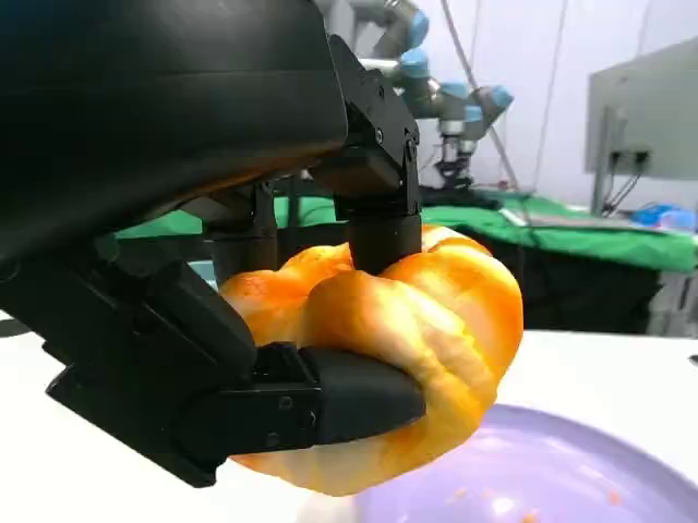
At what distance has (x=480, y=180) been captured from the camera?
1777 millimetres

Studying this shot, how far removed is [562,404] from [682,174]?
43.51 inches

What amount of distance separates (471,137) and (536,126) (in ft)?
2.791

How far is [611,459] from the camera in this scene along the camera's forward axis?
0.905 feet

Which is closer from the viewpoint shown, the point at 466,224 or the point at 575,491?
the point at 575,491

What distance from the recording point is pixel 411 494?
0.245m

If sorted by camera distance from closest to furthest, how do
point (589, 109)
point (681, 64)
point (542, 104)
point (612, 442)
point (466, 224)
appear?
point (612, 442) < point (466, 224) < point (681, 64) < point (589, 109) < point (542, 104)

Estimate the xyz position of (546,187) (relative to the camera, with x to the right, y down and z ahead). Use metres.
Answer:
(0.879, -0.346, 1.957)

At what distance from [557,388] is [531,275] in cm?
45.8

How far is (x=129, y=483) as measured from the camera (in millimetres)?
240

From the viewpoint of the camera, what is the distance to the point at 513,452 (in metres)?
0.286

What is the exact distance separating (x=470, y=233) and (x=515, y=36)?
4.544 feet

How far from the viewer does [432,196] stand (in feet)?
3.580

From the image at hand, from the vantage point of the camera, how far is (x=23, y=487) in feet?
0.753

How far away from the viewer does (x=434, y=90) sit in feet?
3.802

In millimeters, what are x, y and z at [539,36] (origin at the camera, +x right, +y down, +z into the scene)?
(765, -945, 1762)

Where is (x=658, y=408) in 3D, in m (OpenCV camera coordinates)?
(0.267, 0.128, 0.373)

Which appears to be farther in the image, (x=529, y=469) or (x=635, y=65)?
(x=635, y=65)

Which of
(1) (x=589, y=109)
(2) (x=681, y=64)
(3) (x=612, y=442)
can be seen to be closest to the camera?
(3) (x=612, y=442)

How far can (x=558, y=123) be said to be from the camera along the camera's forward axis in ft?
6.146

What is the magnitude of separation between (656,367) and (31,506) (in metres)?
0.549

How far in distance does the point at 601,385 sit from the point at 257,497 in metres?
0.339

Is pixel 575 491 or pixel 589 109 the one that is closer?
pixel 575 491
